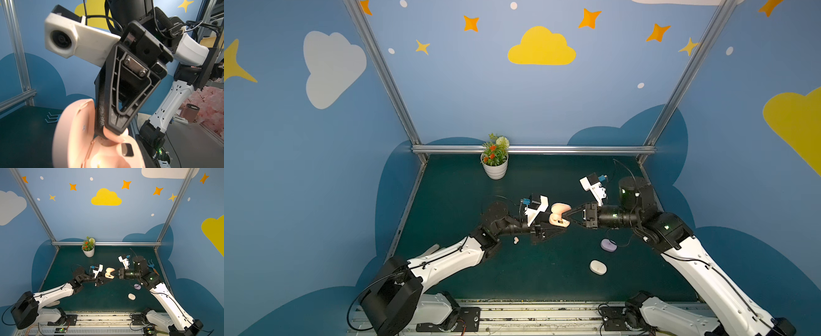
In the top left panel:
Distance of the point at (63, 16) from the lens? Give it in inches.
4.0in
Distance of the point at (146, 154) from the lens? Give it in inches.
2.6in
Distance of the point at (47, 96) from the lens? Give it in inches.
26.0in
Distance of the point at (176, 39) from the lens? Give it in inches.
7.9in
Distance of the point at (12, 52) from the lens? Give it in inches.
21.4in
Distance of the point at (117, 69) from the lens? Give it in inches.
4.0in
